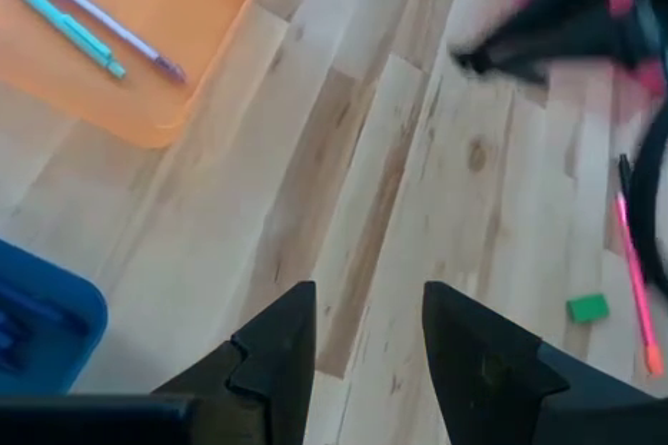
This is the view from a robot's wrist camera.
**Which way could the blue pen at pixel column 66, row 25 slide in the image and risk hitting the green eraser at pixel column 587, row 306, right or left?
(A) left
(B) right**
(B)

**If I poke the blue pen at pixel column 66, row 25 on its left side, will it slide toward the centre of the photo?
(A) no
(B) yes**
(B)

**If you covered the half of the photo that doesn't show the pink pen at pixel column 648, row 334, which half would stay visible, right or left?
(A) right
(B) left**
(A)

**When the gripper slides sideways to push the green eraser at pixel column 587, row 306, which side of the gripper leads, left or right, from the camera's view?
(A) right
(B) left**
(A)

